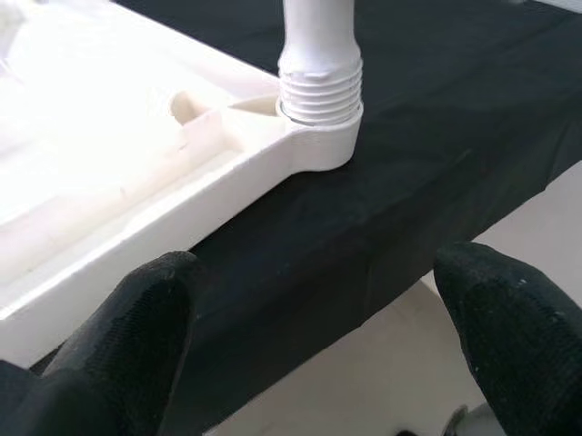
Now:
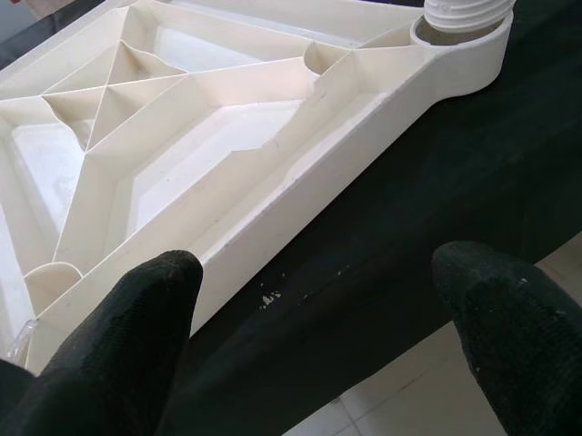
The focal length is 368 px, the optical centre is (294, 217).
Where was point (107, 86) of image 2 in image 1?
out of view
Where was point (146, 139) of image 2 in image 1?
out of view
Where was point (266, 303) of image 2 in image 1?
hidden
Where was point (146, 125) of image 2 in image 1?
out of view
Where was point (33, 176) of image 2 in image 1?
out of view
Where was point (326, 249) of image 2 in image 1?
hidden
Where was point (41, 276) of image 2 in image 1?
out of view
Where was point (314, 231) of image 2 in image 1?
hidden
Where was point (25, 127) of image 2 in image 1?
out of view
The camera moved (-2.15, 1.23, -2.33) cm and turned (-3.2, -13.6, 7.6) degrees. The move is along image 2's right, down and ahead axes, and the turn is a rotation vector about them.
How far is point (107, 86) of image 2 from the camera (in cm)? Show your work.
Same point in image 1: out of view, so can't triangulate
Depth by eye ~ 33.2 cm
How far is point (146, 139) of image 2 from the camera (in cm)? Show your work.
Same point in image 1: out of view, so can't triangulate
Depth by eye ~ 29.5 cm
